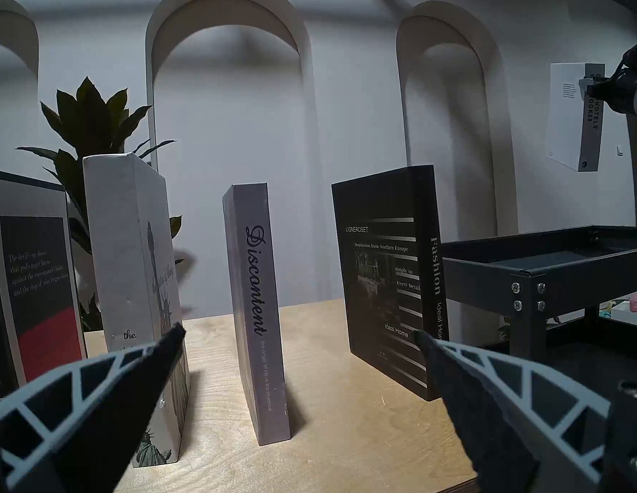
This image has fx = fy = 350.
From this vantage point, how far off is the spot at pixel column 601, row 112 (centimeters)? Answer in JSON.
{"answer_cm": 62.3}
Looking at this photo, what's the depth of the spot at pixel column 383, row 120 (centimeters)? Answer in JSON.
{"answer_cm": 183.6}
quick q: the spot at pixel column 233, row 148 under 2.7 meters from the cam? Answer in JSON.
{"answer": true}
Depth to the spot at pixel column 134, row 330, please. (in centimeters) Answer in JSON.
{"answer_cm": 27.3}
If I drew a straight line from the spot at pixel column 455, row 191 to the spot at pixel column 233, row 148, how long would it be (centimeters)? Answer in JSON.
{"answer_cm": 140.2}
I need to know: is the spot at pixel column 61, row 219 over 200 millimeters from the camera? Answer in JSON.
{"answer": true}
